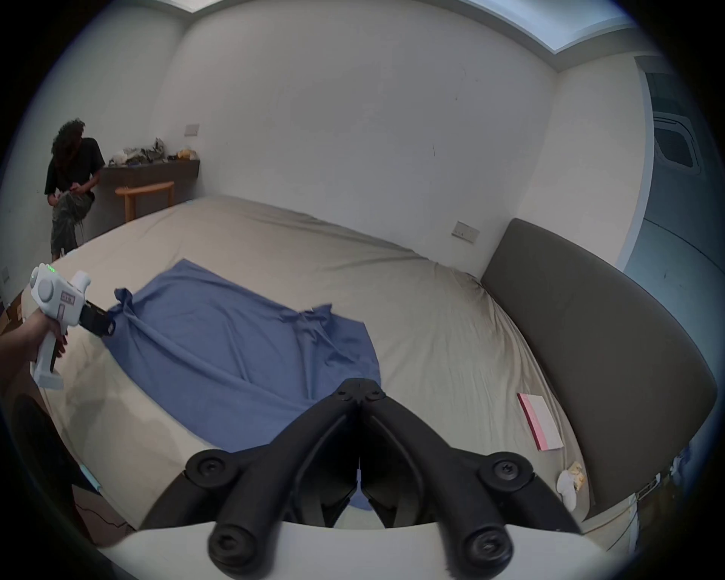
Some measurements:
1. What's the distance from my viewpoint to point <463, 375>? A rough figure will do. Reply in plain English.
21 inches from the camera.
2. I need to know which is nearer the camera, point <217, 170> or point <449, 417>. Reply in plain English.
Point <449, 417>.
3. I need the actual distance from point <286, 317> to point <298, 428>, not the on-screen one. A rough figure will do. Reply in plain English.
Straight line: 18 inches.
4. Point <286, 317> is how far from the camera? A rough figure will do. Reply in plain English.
It's roughly 20 inches from the lens.
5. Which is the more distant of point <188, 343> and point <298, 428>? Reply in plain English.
I'd go with point <188, 343>.
